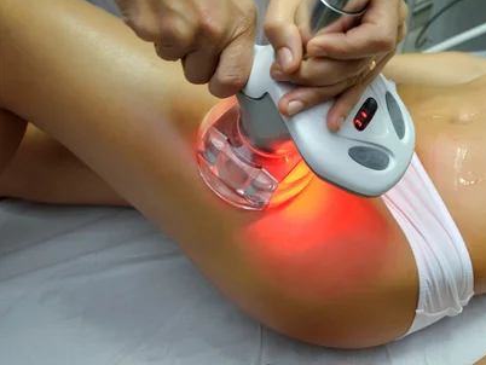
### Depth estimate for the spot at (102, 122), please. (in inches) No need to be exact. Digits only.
32

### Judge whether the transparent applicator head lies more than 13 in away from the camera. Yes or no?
yes

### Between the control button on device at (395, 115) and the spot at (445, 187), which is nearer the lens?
control button on device at (395, 115)

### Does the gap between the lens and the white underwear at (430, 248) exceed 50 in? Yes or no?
no

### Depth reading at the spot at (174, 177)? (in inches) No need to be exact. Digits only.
32

